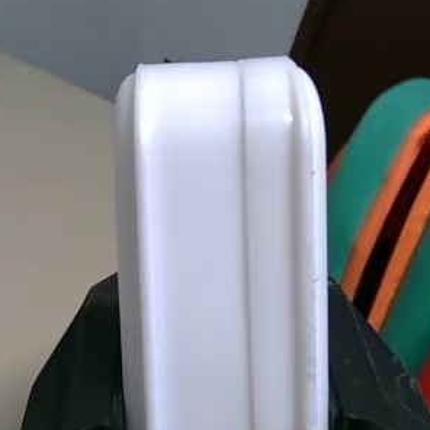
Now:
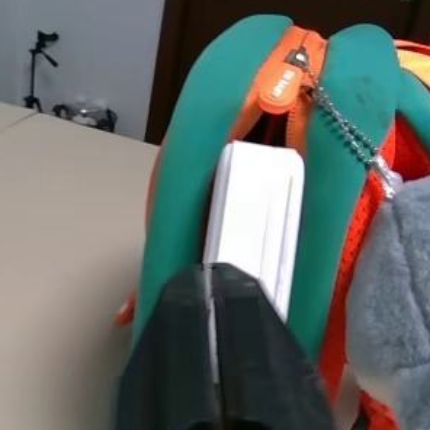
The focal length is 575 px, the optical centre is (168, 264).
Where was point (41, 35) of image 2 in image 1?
hidden
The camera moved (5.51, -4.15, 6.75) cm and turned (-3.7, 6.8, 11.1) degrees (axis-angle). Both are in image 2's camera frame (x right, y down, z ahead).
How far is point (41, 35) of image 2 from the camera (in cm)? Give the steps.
In image 1: hidden, so can't triangulate
Depth ≈ 245.2 cm
